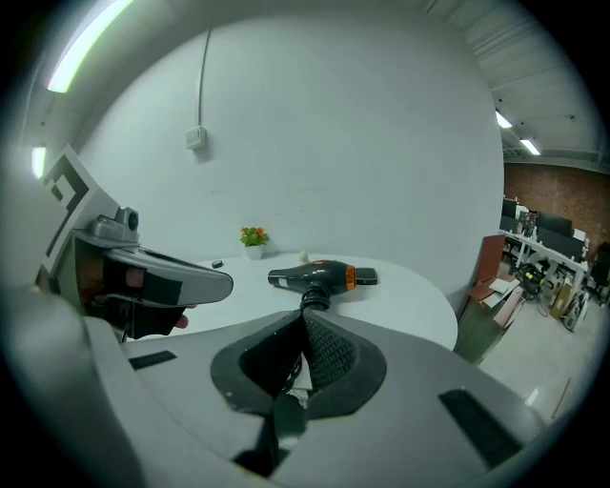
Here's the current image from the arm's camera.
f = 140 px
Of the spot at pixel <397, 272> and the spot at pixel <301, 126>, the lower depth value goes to the spot at pixel <397, 272>.
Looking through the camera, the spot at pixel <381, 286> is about 34.8 cm away.
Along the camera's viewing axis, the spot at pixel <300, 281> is 34.0 cm out.
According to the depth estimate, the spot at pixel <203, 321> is 29.0 cm from the camera.
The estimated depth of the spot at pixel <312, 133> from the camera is 48.5 cm.
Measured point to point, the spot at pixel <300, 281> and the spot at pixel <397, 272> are 30.0 cm apart.
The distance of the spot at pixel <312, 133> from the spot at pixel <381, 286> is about 58.4 cm.
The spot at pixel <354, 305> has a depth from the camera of 30.4 cm.
